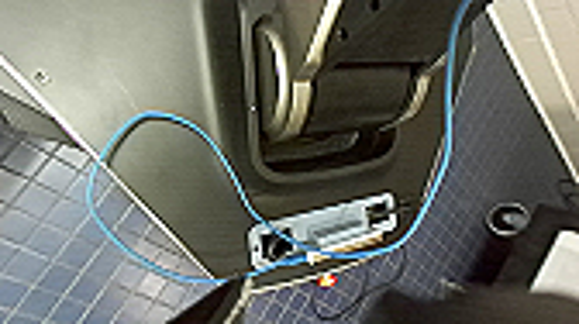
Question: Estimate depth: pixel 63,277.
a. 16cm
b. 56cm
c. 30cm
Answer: b

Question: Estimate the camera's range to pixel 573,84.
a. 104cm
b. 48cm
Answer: a

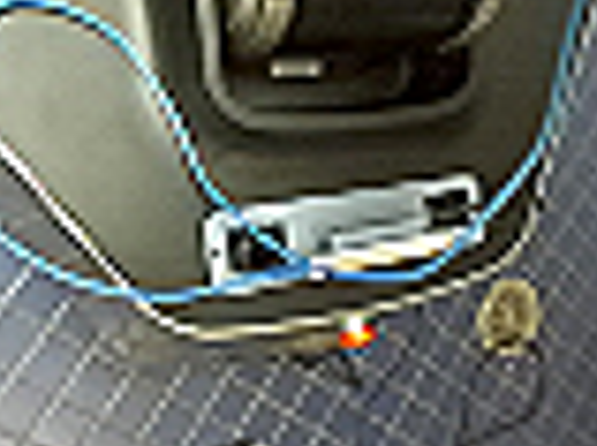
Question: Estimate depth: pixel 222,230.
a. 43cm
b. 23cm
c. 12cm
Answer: a

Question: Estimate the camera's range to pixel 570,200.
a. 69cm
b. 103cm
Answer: b

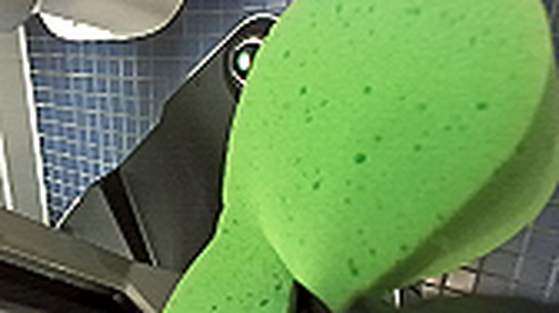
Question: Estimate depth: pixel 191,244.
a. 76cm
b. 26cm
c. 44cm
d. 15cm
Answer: c

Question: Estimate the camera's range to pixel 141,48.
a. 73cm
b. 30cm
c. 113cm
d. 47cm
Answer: a

